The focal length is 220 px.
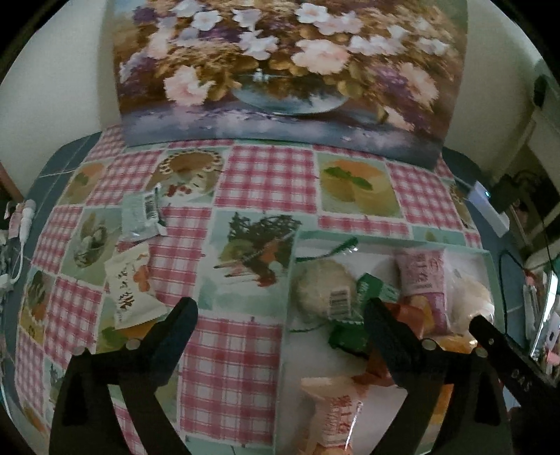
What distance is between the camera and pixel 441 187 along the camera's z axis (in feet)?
0.957

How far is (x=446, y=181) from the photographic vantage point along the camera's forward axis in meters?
0.303

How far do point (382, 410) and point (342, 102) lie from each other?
0.384 metres

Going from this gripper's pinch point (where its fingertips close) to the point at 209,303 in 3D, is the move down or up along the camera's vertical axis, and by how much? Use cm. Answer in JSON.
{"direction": "down", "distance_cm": 2.6}

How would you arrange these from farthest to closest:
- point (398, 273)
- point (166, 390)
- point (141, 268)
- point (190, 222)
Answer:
point (190, 222), point (398, 273), point (141, 268), point (166, 390)

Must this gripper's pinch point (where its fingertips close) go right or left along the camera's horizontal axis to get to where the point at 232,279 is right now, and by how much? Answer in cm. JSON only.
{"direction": "left", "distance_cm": 4.6}

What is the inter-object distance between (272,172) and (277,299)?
167 mm

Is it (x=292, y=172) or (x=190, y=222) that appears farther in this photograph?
(x=292, y=172)

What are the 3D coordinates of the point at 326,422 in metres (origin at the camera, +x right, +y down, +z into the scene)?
(0.033, 0.127, 0.108)

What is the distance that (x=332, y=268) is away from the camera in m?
0.176

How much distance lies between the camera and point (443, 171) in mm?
315

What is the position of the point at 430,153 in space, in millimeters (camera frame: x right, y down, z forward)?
(268, -154, 289)

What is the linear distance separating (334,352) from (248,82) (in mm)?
349

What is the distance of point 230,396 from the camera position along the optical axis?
0.493 feet

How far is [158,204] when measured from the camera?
247 millimetres

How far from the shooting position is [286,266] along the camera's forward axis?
0.214 metres

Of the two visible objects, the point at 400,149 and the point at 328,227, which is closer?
the point at 328,227

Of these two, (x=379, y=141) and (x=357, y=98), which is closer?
(x=357, y=98)

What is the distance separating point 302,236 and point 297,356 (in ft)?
0.366

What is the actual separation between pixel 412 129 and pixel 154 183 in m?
0.410

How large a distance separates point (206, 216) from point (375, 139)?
0.279 metres

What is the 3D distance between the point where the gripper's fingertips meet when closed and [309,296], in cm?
5.2

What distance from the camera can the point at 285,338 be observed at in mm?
164

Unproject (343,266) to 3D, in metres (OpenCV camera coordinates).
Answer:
(0.054, 0.022, 0.174)

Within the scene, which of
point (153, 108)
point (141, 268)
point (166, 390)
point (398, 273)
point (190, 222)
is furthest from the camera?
point (153, 108)

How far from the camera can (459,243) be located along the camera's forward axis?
0.234m

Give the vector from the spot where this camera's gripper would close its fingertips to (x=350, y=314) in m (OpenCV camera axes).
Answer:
(0.055, 0.021, 0.020)
